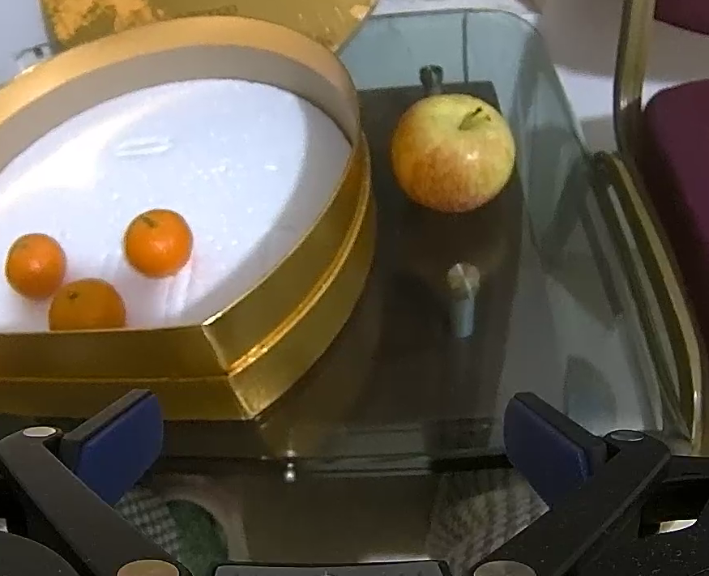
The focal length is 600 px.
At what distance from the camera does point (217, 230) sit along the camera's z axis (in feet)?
1.293

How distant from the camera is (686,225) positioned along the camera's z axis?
40.6 centimetres

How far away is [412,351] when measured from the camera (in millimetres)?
365

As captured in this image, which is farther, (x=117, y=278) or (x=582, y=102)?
(x=582, y=102)

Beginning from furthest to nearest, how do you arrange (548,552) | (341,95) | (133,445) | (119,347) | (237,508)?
(237,508)
(341,95)
(119,347)
(133,445)
(548,552)

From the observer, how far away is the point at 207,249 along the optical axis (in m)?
0.384

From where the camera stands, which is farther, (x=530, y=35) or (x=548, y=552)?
(x=530, y=35)

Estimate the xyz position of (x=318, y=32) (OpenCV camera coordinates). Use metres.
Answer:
(-0.030, -0.221, 0.493)

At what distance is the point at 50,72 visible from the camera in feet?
1.505

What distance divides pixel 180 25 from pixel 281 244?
0.241 m

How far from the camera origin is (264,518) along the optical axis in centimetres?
67.9

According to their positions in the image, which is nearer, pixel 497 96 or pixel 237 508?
pixel 497 96

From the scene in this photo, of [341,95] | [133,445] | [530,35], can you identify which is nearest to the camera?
[133,445]

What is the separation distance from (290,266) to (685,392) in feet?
0.885

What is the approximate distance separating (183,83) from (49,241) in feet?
0.684

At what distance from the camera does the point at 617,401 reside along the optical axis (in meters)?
0.341

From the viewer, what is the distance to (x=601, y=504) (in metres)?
0.072

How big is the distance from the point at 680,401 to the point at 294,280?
0.260 meters

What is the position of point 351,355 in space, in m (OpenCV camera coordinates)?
(-0.002, 0.040, 0.364)

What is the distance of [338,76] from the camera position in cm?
39.8

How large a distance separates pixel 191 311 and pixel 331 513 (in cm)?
42.0

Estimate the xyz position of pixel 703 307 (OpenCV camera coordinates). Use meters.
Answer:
(0.245, 0.015, 0.377)
